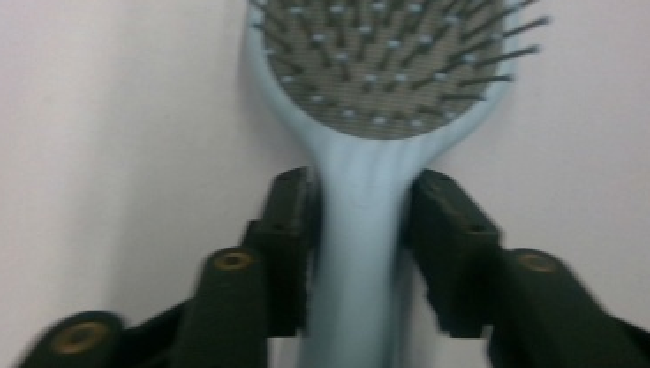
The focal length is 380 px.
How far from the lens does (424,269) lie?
8.4 centimetres

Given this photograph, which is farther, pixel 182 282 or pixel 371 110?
pixel 182 282

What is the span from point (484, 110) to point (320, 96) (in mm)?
39

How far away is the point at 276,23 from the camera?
8.9cm

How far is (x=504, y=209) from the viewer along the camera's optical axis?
0.113m

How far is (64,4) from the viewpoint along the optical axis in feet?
0.404

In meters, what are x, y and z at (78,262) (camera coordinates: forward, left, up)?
(0.116, 0.075, -0.024)

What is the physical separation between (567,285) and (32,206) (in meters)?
0.142

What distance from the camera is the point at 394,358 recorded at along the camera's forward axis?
0.088 metres

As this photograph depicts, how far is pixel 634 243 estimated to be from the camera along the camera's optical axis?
0.110 m

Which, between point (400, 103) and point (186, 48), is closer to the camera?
point (400, 103)

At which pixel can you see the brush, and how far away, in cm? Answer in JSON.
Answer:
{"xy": [377, 96], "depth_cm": 8.8}

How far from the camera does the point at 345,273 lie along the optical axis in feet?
0.282

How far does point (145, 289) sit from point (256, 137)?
0.056m

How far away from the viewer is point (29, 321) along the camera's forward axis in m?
0.116

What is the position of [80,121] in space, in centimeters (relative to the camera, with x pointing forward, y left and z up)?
(12.0, 7.7, 2.0)

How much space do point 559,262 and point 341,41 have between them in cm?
6.3
